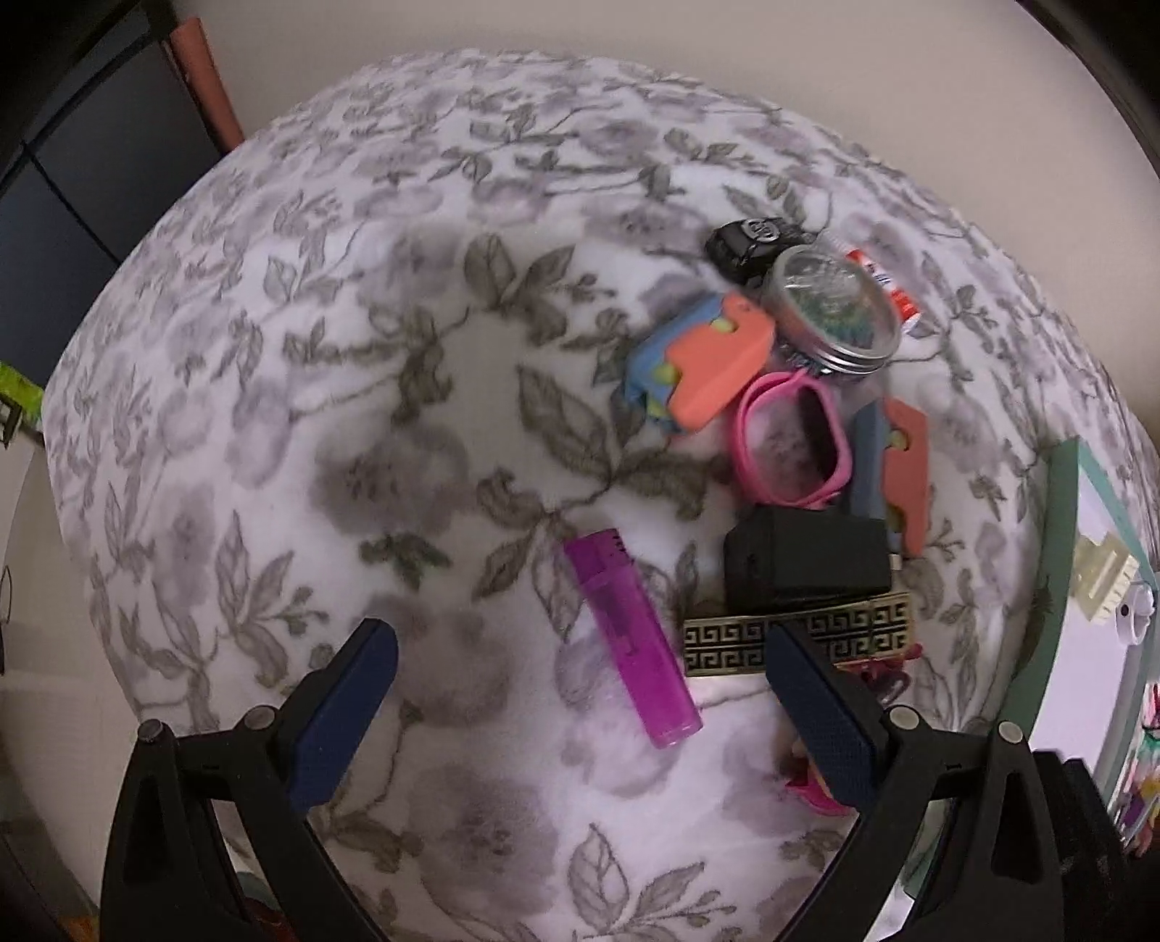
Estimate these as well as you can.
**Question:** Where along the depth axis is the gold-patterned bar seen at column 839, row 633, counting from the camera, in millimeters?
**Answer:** The depth is 120 mm.

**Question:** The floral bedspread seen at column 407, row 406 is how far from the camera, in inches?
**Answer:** That's 7.1 in.

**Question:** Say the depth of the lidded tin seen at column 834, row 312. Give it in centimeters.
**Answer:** I'd estimate 16.4 cm.

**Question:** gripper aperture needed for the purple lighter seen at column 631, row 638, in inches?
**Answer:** I'd put it at 0.8 in.

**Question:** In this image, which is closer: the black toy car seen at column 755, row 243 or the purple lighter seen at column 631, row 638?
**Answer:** The purple lighter is closest.

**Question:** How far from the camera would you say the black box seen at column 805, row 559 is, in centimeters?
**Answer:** 12.0 cm or so.

